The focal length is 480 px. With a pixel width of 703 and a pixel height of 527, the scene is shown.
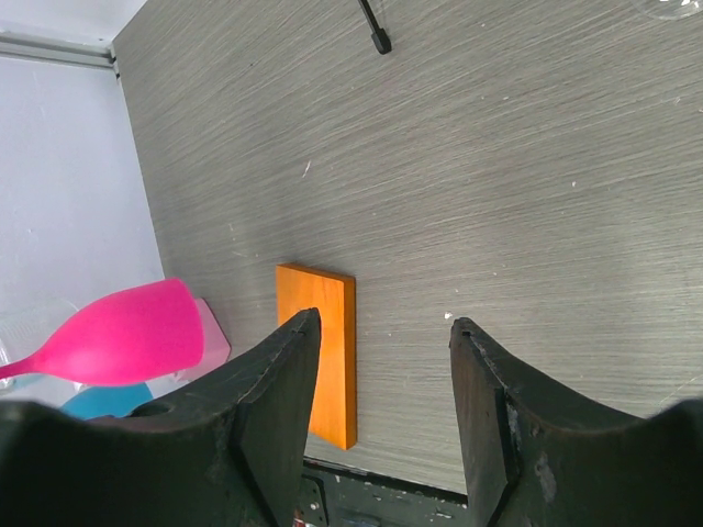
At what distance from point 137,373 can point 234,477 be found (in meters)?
0.36

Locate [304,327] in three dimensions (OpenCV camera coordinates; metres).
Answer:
(-0.012, 0.017, 0.124)

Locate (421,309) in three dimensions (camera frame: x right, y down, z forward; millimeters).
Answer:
(72, 46, 481)

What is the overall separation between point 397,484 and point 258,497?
523mm

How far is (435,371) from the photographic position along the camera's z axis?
48.2 cm

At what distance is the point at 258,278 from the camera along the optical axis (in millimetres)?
671

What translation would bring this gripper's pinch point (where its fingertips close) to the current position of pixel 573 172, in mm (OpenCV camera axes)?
(162, -88, 205)

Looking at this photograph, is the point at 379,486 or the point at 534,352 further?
the point at 379,486

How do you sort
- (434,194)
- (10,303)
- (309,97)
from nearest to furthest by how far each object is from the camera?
(434,194) → (309,97) → (10,303)

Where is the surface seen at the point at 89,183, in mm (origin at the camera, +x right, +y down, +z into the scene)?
(-466, -143, 889)

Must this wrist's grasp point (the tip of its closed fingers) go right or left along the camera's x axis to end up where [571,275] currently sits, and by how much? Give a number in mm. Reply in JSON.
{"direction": "right", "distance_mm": 167}

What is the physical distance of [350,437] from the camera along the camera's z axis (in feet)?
1.89

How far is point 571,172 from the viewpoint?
0.35m

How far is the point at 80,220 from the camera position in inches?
34.34

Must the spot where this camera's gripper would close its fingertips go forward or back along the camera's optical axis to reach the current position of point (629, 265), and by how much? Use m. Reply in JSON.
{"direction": "forward", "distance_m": 0.186}

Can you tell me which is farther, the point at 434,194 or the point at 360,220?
the point at 360,220

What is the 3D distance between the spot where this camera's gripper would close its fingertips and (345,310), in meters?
0.39

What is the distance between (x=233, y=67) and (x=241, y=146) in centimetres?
10.0

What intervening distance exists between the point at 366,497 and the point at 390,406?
0.14m

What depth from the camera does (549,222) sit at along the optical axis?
0.37 metres

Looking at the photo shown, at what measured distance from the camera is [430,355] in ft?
1.58

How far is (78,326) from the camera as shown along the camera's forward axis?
378 millimetres

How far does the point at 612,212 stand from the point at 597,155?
0.145 ft

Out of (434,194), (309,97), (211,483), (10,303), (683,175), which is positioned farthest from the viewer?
(10,303)

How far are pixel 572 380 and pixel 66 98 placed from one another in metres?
0.94

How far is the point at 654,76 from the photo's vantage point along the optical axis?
305 millimetres
